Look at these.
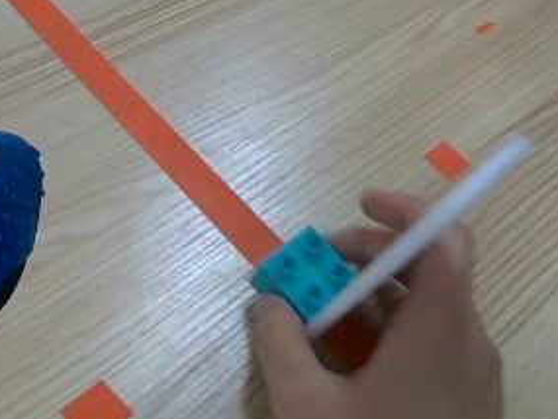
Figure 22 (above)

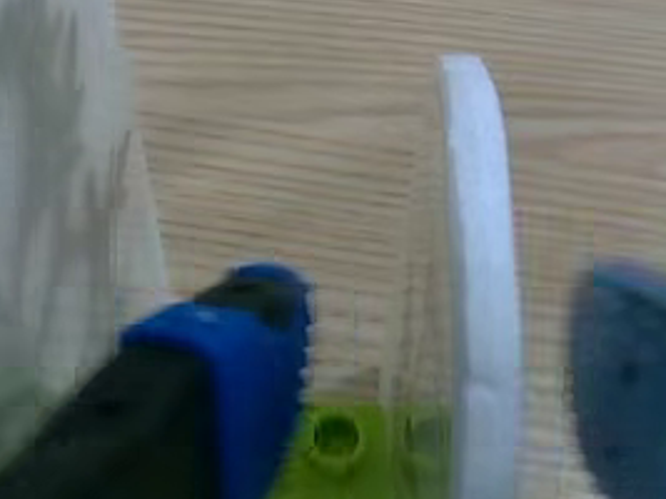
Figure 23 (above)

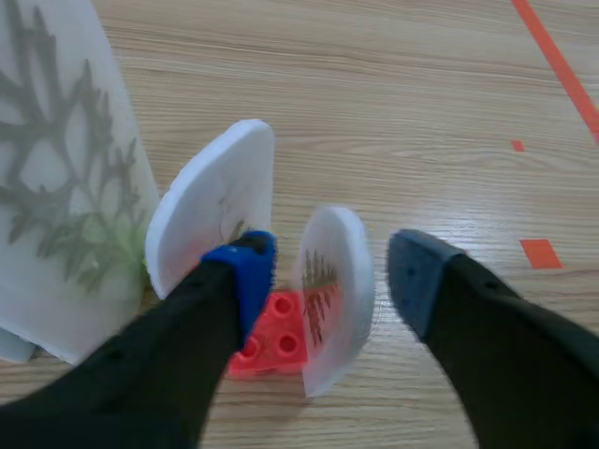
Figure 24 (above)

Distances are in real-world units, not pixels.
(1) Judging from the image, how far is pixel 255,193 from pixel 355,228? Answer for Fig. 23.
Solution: around 22 millimetres
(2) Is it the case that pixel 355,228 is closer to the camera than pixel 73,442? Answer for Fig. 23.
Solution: no
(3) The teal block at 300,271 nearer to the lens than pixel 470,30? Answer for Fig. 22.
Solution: yes
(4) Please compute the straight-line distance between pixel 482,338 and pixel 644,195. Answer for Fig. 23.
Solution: around 129 millimetres
